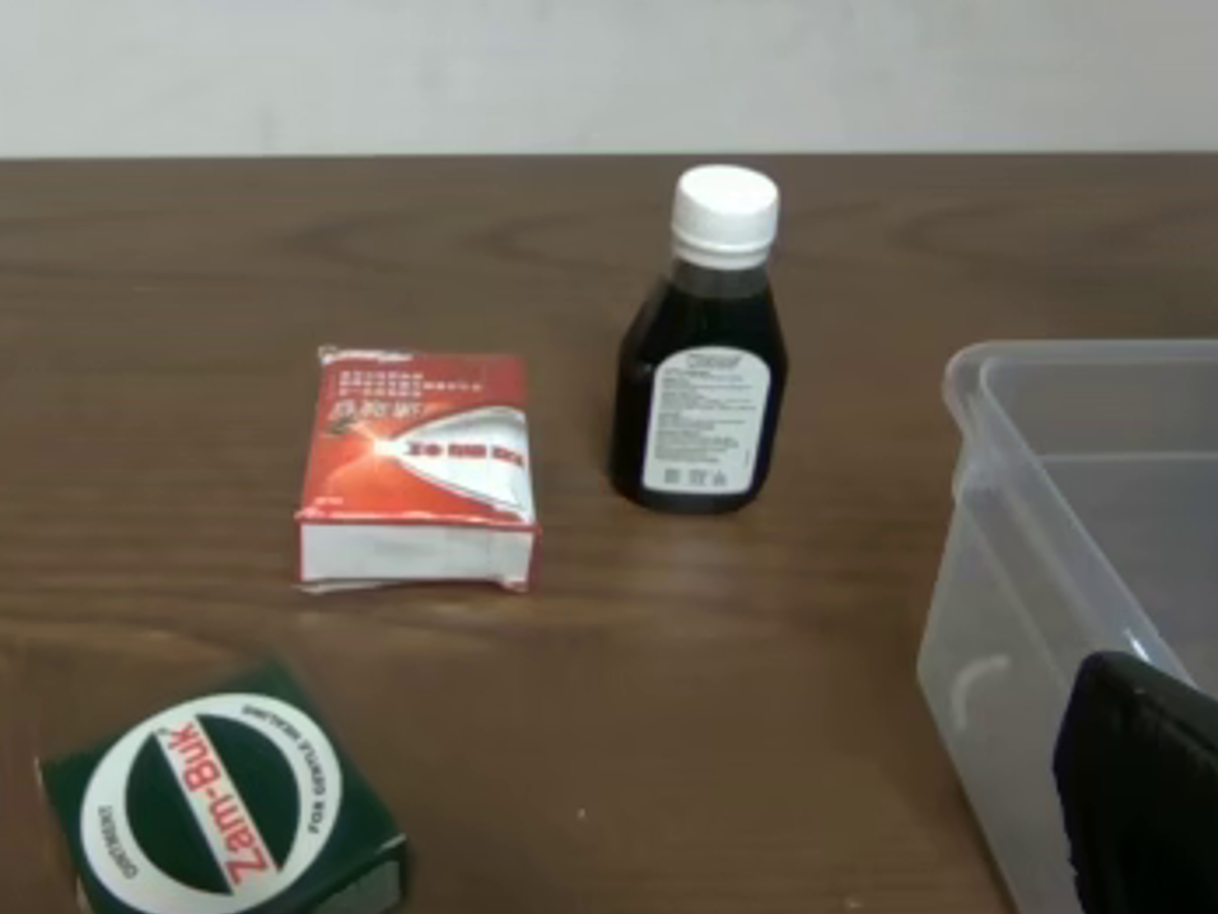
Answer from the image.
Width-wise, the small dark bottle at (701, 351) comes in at 46 mm.
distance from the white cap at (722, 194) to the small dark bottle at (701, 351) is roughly 48 mm
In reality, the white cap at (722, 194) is 29 mm wide.
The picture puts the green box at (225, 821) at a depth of 242 mm.
